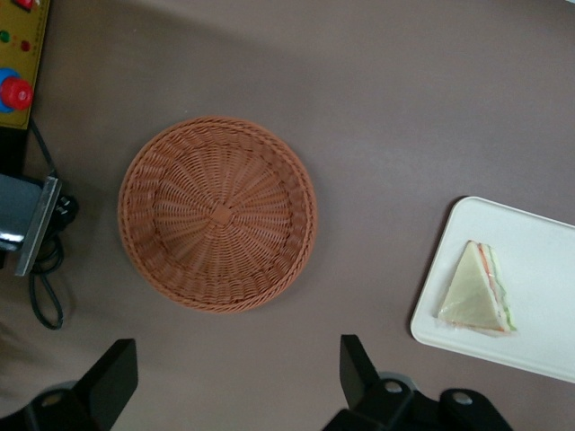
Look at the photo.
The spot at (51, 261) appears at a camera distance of 57.0 centimetres.
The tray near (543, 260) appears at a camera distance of 59.1 centimetres.
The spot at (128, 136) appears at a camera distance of 54.6 centimetres.
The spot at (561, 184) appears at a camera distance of 57.2 centimetres.
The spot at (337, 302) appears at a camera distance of 59.5 centimetres.
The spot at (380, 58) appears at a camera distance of 53.7 centimetres.
